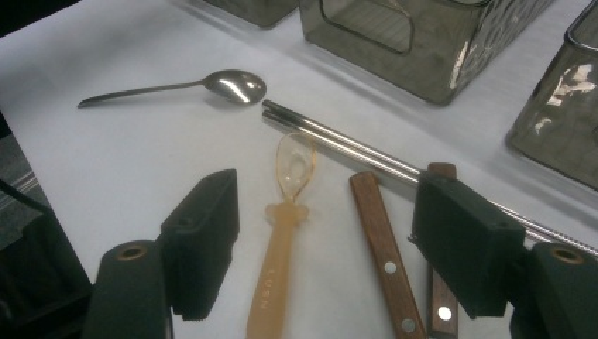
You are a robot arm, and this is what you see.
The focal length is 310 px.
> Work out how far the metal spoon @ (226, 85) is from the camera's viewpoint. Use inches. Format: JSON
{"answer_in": 10.1}
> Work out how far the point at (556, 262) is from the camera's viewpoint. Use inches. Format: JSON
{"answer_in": 2.4}
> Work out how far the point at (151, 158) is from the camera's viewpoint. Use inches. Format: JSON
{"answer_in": 9.3}
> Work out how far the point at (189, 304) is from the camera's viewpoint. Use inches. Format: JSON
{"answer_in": 2.8}
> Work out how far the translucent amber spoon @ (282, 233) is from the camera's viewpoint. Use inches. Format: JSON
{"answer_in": 7.0}
